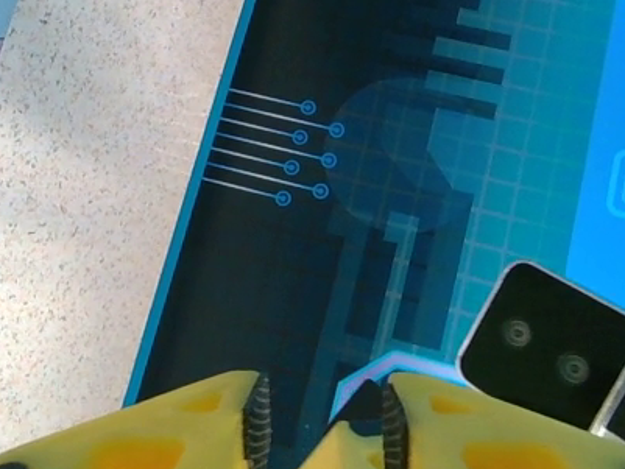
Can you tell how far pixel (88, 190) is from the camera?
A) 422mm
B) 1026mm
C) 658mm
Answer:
A
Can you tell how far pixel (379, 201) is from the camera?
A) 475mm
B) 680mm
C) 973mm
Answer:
B
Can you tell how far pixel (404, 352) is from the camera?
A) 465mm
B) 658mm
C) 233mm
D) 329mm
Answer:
B
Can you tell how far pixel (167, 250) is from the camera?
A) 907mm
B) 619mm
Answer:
B
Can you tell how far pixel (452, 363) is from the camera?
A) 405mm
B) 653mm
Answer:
B
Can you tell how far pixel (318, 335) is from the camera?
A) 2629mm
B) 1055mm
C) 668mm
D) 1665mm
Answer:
C
